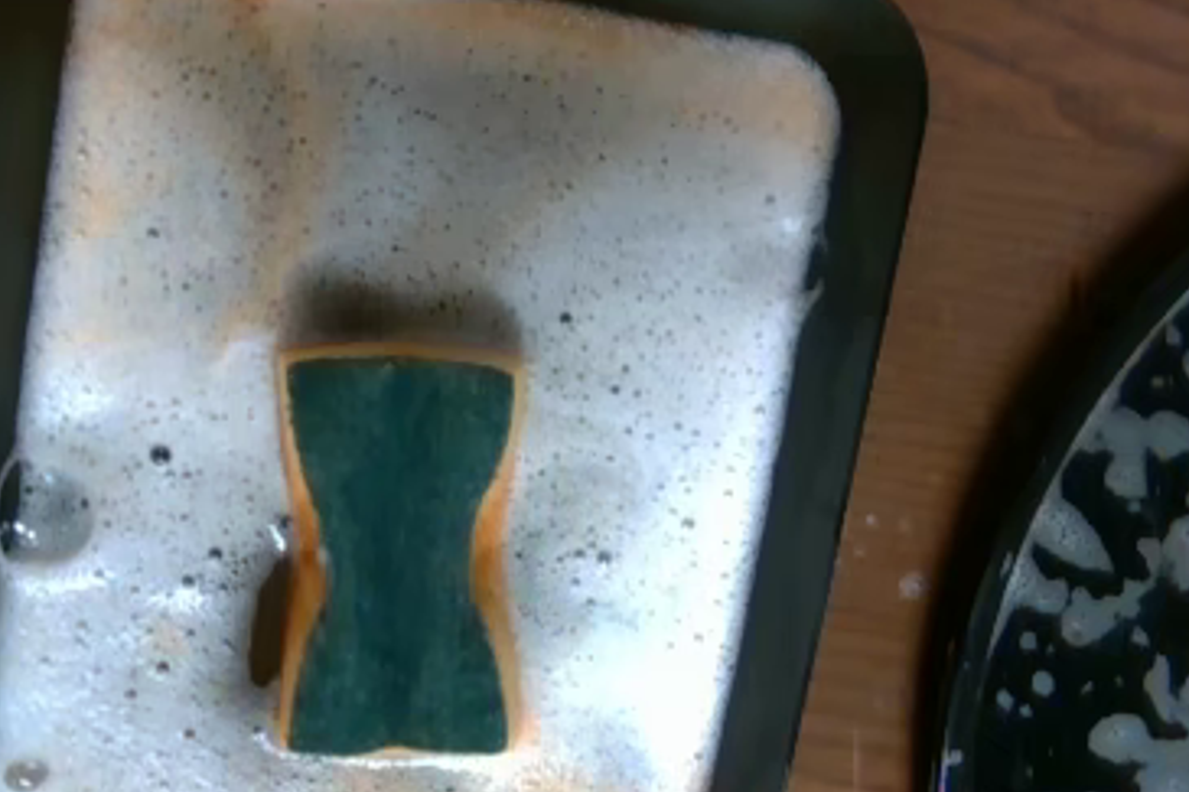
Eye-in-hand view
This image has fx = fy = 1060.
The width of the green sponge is 4 cm.
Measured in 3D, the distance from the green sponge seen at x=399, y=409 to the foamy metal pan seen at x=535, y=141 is 7 cm.
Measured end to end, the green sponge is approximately 9 cm.
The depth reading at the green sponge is 22 cm.
